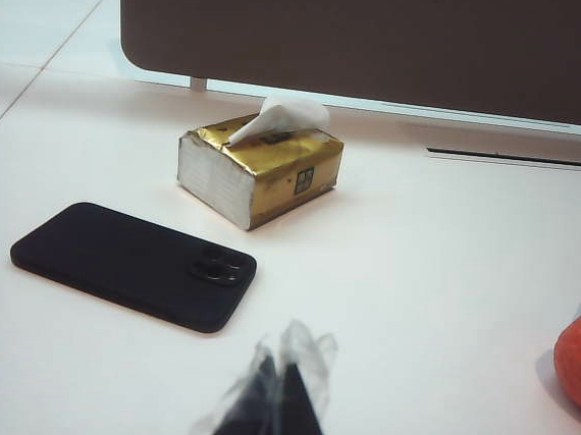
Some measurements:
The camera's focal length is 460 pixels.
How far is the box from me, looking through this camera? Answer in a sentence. It's roughly 389 mm from the lens.
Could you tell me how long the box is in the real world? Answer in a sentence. I'd guess 159 mm.
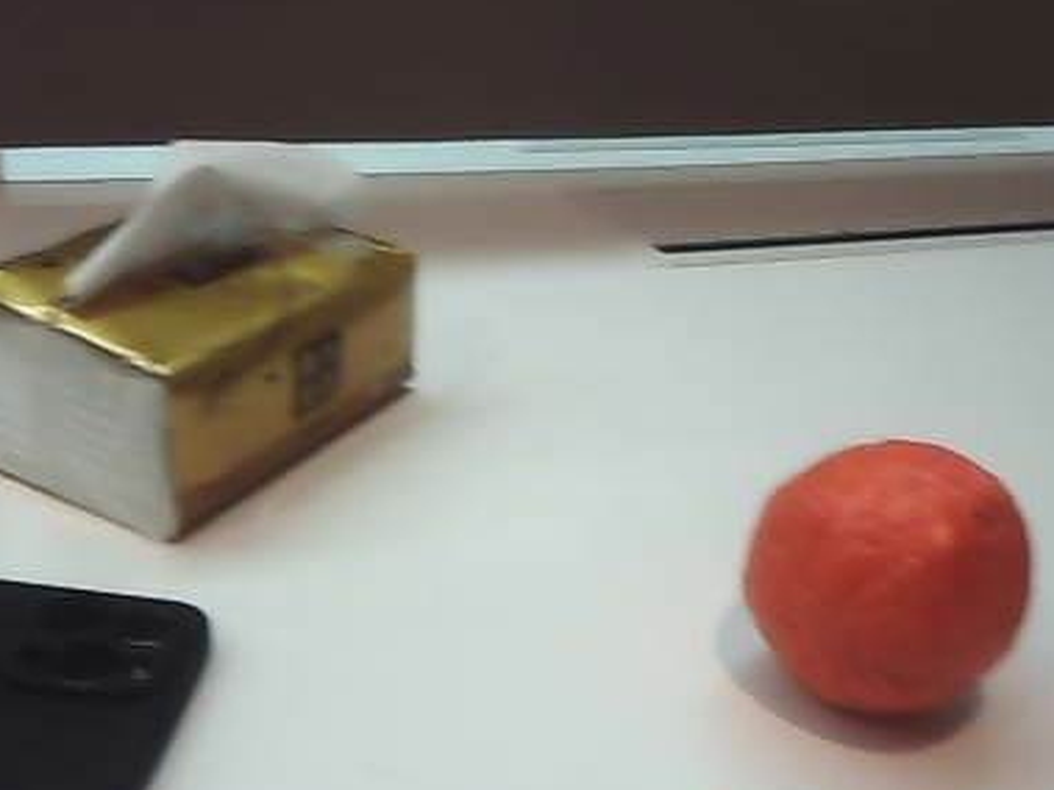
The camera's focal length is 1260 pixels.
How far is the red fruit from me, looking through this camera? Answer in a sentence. It's roughly 309 mm from the lens.
